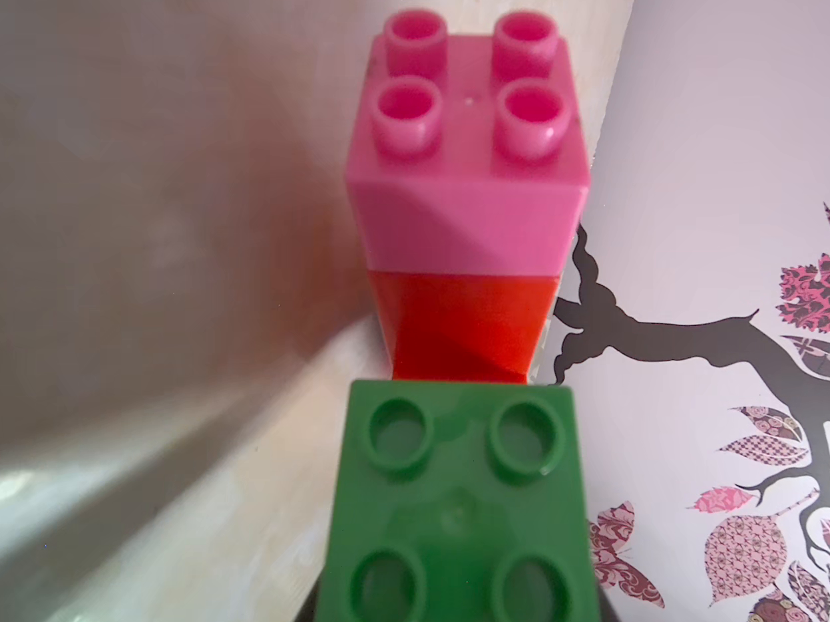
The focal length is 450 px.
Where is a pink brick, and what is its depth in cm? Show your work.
Pixel: (469, 181)
Edges: (351, 141), (584, 145)
Size in pixels = √((584 − 351)² + (145 − 141)²) = 233 px
Actual size ≈ 3.2 cm
Depth = focal length × actual size ÷ size in pixels = 450 × 3.2 ÷ 233 = 6.2 cm
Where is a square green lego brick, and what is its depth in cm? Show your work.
Pixel: (456, 600)
Edges: (331, 531), (589, 540)
Size in pixels = √((589 − 331)² + (540 − 531)²) = 258 px
Actual size ≈ 3.4 cm
Depth = focal length × actual size ÷ size in pixels = 450 × 3.4 ÷ 258 = 5.9 cm
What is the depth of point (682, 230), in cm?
55.0
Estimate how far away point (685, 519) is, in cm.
63.7
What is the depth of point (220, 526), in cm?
10.0
